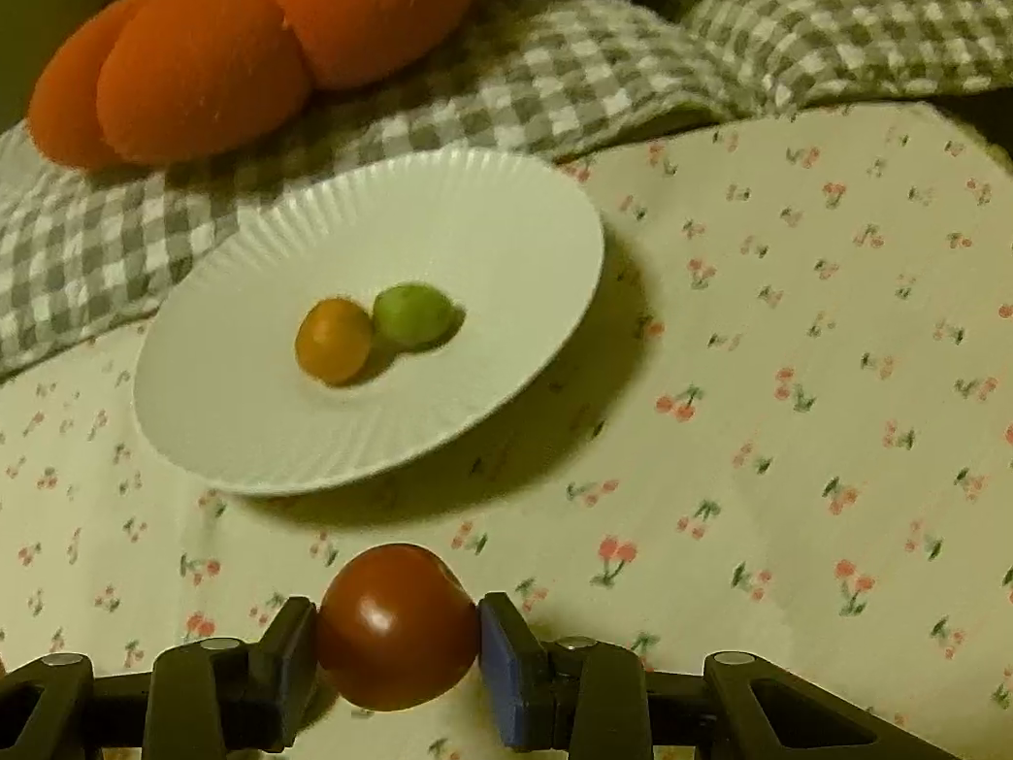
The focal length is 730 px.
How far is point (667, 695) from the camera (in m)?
0.09
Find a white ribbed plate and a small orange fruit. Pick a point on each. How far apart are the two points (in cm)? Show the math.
White ribbed plate: at (503, 233), depth: about 31.4 cm
Small orange fruit: at (336, 330), depth: about 30.0 cm
Offset across the image: about 8.6 cm
Depth offset = 31.4 - 30.0 = 1.4 cm
Straight-line distance = sqrt(offset across the image^2 + depth offset^2) = sqrt(8.6^2 + 1.4^2) = 8.7 cm
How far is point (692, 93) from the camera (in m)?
0.32
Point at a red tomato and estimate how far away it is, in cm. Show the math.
Position in the image: (395, 618)
Edges: (348, 562), (437, 695)
Span in pixels = sqrt((437 - 348)^2 + (695 - 562)^2) = 160 px
Real span: about 3.1 cm
Depth = focal length * real span / span in pixels = 730 * 3.1 / 160 = 14.1 cm
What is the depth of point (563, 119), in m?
0.36
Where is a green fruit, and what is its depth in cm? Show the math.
Position in the image: (416, 316)
Edges: (387, 288), (440, 341)
Span in pixels = sqrt((440 - 387)^2 + (341 - 288)^2) = 75 px
Real span: about 3.2 cm
Depth = focal length * real span / span in pixels = 730 * 3.2 / 75 = 31.1 cm
